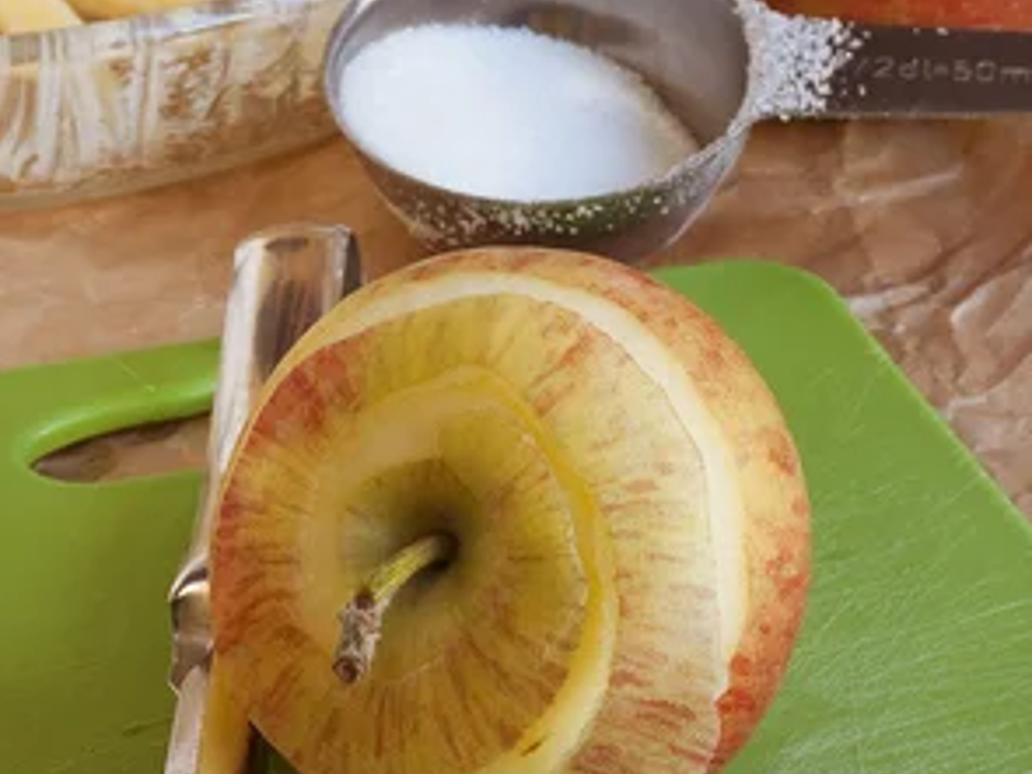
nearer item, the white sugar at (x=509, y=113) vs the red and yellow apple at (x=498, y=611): The red and yellow apple.
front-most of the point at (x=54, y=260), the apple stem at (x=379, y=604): The apple stem at (x=379, y=604).
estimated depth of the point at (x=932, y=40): 594 millimetres.
